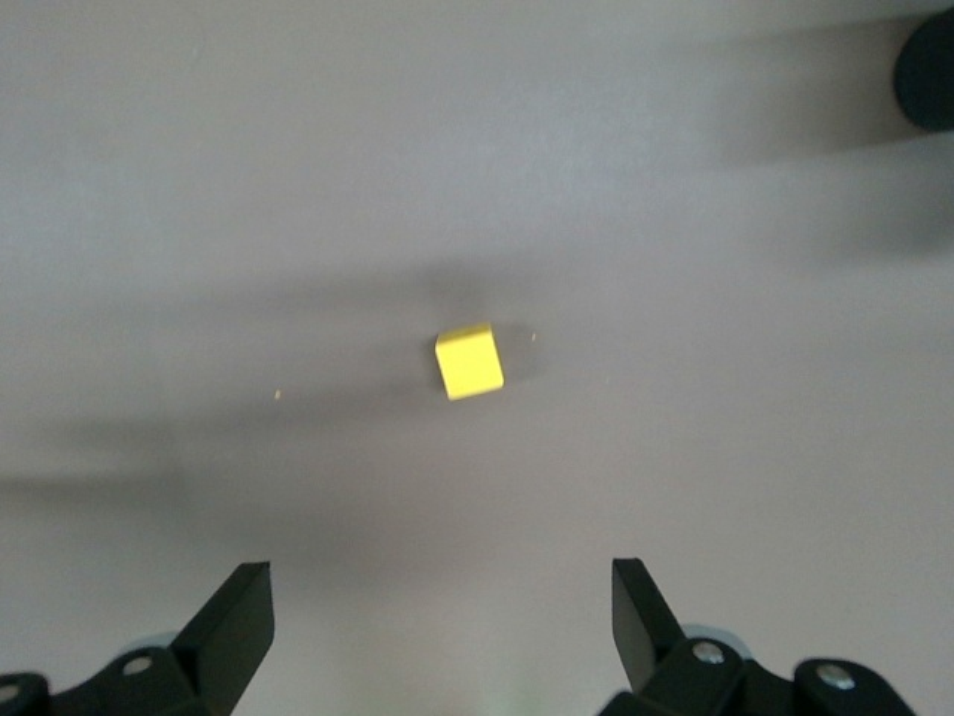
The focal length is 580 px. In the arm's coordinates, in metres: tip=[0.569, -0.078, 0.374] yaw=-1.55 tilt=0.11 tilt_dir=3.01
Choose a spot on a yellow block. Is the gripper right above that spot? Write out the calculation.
Yellow block: at (468, 358)
Going straight down, the gripper lands at: (470, 343)
Gap right in the picture ≈ -0.002 m
Gap up in the picture ≈ -0.013 m
Picture right, in the arm's axes = (cos(yaw), sin(yaw)) = (cos(-1.55), sin(-1.55)) = (0.021, -1.000)
Picture up, in the arm's axes = (-sin(yaw), cos(yaw)) = (1.000, 0.021)
Move = gap right × picture right + gap up × picture up = -0.002 × (0.021, -1.000) + (-0.013) × (1.000, 0.021) = (-0.013, 0.002) m
Target = tip + move = (0.569, -0.078) + (-0.013, 0.002) = (0.556, -0.076) m
Distance to move = √((-0.013)² + 0.002²) = 0.013 m
Lined up (within 0.02 m)? 0.013 < 0.02, so yes
